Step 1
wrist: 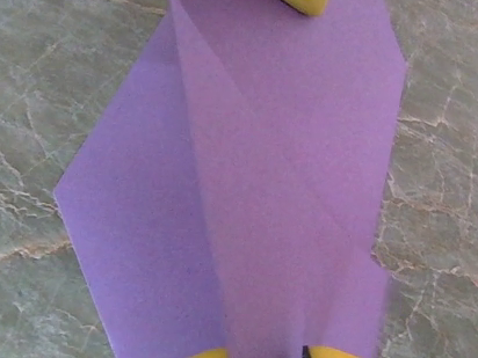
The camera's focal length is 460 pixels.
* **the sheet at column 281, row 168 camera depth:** 10.6 centimeters
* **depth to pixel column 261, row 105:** 10.3 centimeters
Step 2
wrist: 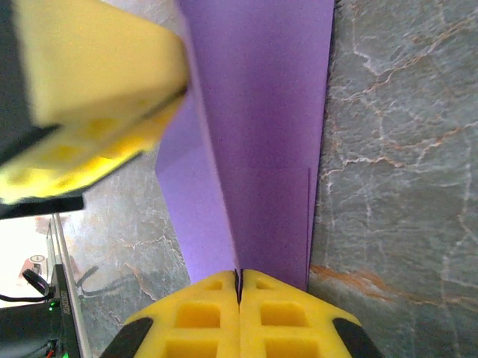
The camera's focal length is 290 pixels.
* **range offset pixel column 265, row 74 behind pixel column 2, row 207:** 2.1 centimeters
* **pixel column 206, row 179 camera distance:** 13.5 centimeters
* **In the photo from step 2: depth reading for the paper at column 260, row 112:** 11.0 centimeters
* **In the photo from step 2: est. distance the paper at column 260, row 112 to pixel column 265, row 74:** 1.4 centimeters
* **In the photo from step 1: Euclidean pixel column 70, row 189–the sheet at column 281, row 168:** 6.3 centimeters
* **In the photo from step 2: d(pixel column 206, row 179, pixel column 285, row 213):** 5.0 centimeters
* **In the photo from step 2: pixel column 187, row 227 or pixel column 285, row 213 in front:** pixel column 285, row 213
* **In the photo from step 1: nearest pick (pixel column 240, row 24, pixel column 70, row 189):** pixel column 240, row 24
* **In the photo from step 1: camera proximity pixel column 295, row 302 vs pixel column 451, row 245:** pixel column 295, row 302
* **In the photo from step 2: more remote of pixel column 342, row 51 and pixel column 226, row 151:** pixel column 226, row 151
